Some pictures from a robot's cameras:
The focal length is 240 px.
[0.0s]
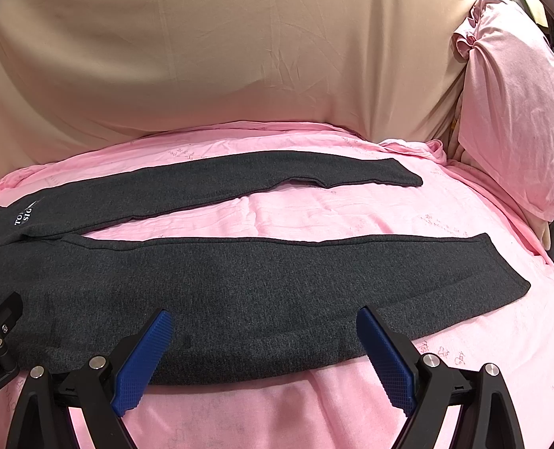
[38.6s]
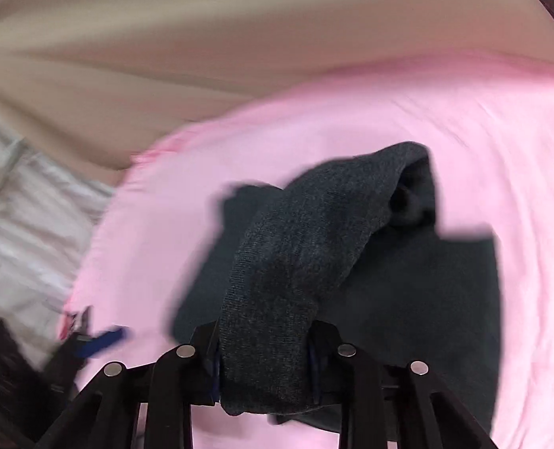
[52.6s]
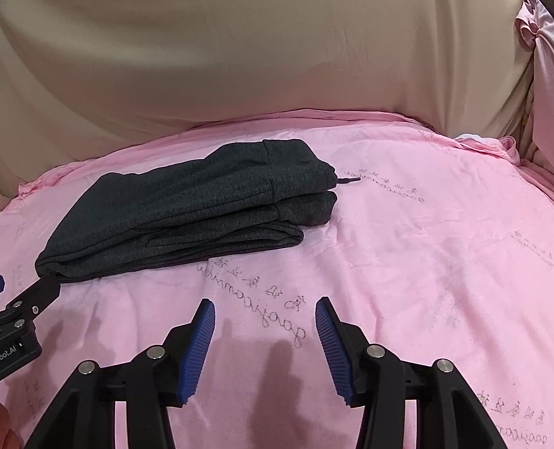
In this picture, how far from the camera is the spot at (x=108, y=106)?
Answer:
353 millimetres
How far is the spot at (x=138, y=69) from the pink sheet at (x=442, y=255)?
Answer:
518 millimetres
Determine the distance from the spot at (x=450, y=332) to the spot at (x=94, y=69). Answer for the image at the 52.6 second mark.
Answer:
616 millimetres
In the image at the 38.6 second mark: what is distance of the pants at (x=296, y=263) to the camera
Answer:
90 millimetres
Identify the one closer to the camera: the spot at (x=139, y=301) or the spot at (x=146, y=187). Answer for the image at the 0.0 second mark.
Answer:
the spot at (x=139, y=301)
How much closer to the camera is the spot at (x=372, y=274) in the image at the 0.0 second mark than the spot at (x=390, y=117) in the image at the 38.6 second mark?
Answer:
84 millimetres
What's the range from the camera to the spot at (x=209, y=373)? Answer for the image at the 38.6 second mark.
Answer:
71 millimetres
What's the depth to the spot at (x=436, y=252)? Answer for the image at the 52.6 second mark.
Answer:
180 millimetres
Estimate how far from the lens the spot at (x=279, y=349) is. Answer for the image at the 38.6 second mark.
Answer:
82 millimetres
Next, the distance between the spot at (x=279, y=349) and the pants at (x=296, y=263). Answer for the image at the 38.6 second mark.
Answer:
33 millimetres
